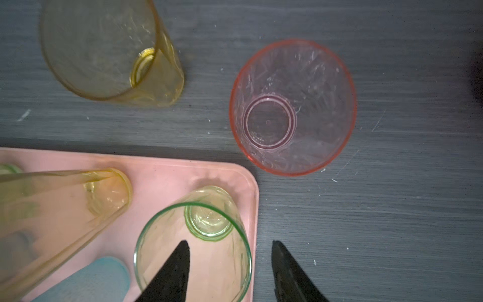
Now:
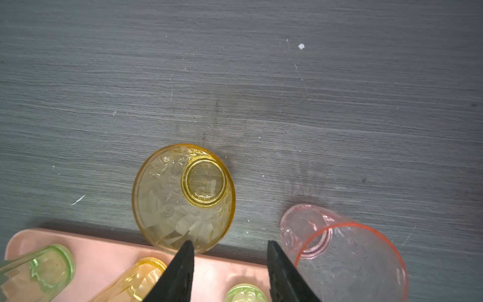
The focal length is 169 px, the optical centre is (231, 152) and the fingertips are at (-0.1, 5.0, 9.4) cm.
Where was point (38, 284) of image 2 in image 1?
out of view
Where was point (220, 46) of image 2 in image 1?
out of view
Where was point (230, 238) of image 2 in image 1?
[191, 141]
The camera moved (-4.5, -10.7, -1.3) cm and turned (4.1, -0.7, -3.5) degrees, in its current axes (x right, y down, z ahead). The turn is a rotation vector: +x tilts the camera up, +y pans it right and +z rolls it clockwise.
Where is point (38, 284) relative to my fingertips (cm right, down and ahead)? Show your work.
Match in image 1: out of view, so can't triangulate
Depth ~ 18.6 cm
Right of the camera ~ -21.3 cm
Down from the camera ~ 13.7 cm
Offset = (right, down, depth) - fingertips = (-21.3, 13.7, 18.6) - (-0.1, 5.0, 9.4) = (-21.2, 8.7, 9.2) cm
Between the fingers? no
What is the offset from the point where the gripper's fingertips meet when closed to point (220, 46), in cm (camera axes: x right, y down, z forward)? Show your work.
Match in image 1: out of view, so can't triangulate
Depth ~ 22.4 cm
Right of the camera ~ -1.4 cm
Down from the camera ~ -13.2 cm
Offset = (right, down, depth) - fingertips = (-1.4, -13.2, 22.4) - (-0.1, 5.0, 9.4) = (-1.3, -18.2, 13.0) cm
Between the fingers? no
